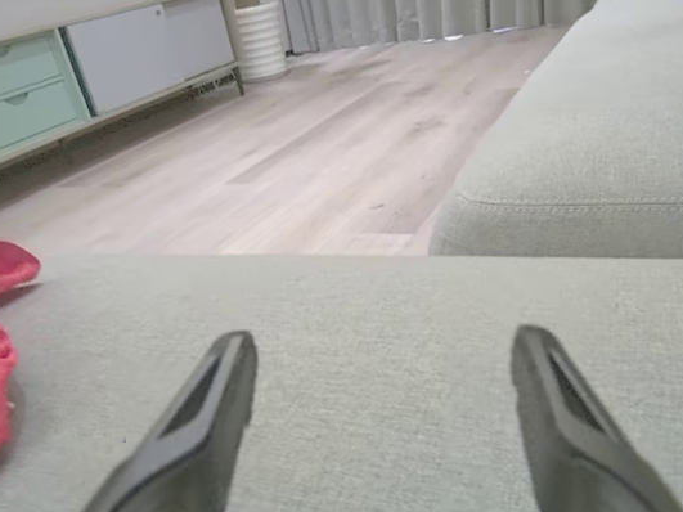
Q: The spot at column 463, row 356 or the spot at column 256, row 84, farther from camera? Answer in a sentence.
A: The spot at column 256, row 84 is the farther one.
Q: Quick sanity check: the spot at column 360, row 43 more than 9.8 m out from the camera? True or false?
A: false
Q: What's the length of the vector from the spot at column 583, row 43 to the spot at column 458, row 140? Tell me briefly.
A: Somewhere around 0.87 m.
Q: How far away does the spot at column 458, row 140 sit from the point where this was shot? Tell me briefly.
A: Roughly 1.86 m.
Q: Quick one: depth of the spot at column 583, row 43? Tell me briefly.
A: Maybe 0.98 m.
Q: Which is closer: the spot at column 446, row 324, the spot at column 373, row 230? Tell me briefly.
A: The spot at column 446, row 324, it seems.
